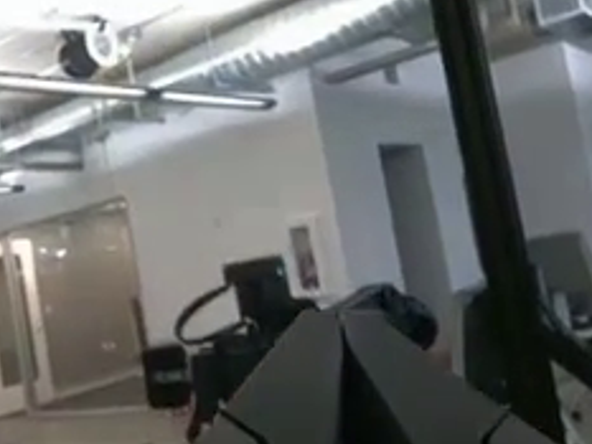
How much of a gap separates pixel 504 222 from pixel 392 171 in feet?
15.914

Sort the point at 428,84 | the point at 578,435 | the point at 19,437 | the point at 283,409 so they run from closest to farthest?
the point at 283,409, the point at 578,435, the point at 19,437, the point at 428,84

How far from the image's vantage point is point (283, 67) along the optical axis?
5340 mm

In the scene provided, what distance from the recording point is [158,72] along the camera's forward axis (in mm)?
5191

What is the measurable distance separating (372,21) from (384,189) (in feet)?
3.945

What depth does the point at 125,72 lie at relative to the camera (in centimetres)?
522.2

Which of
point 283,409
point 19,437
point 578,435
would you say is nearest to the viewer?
point 283,409

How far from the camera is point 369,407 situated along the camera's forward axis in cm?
8.5

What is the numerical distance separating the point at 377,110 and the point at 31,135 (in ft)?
7.656

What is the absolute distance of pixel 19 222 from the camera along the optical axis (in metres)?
5.496

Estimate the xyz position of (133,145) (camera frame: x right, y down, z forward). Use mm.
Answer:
(-1097, -515, 5511)

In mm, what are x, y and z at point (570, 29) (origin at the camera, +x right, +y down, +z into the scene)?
(1735, -1225, 5230)

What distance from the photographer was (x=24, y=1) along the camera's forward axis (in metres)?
4.406

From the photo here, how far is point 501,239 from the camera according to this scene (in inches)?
30.52

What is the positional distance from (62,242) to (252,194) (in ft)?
4.331

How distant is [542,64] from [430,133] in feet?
2.910

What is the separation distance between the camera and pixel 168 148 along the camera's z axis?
5475mm

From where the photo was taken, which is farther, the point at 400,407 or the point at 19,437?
the point at 19,437

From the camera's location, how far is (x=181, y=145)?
5461 mm

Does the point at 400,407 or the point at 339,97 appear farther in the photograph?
the point at 339,97

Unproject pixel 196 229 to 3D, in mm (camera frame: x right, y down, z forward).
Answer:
(-655, 47, 5417)

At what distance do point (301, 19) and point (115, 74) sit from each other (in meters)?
1.268
